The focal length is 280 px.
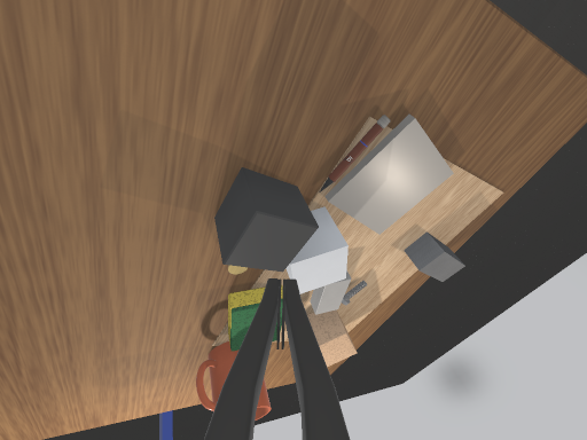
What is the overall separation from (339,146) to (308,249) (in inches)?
3.93

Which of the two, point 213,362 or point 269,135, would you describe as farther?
point 213,362

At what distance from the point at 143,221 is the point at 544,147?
18.58 inches

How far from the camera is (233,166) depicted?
24.1cm

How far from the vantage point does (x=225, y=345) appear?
0.445m

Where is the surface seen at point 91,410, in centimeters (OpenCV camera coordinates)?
(-33.4, 31.5, 46.9)

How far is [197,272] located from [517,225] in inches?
108.63

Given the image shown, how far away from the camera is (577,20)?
1.157m

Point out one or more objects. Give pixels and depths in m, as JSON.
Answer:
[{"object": "sponge", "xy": [244, 314], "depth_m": 0.353}, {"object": "block", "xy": [329, 296], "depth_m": 0.399}, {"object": "coin", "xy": [236, 269], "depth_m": 0.333}, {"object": "cube", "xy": [263, 222], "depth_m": 0.212}, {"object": "tile", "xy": [391, 178], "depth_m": 0.295}, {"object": "pen", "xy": [357, 150], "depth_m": 0.258}]

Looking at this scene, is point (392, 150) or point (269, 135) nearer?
point (269, 135)

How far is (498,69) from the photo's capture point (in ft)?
0.843

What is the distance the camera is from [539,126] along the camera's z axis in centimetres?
33.0

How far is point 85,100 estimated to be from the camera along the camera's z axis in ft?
0.579

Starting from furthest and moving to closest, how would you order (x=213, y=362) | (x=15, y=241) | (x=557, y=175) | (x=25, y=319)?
(x=557, y=175)
(x=213, y=362)
(x=25, y=319)
(x=15, y=241)

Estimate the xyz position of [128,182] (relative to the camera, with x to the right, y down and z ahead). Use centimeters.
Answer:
(-12.8, -2.9, 22.2)

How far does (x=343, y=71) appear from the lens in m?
0.215

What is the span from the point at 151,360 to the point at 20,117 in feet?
1.205

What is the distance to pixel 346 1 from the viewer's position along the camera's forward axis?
0.184 meters
